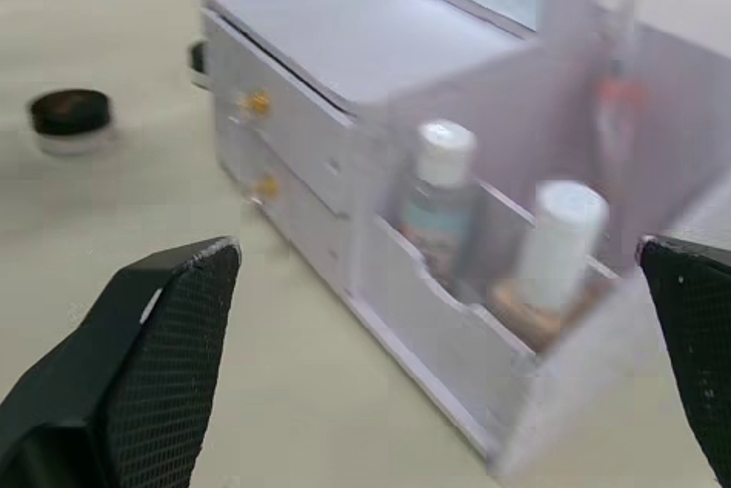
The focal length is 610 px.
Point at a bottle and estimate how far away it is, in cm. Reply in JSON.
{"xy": [536, 300], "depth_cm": 22.7}
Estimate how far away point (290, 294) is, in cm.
32.7
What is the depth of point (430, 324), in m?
0.262
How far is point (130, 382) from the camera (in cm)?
6.2
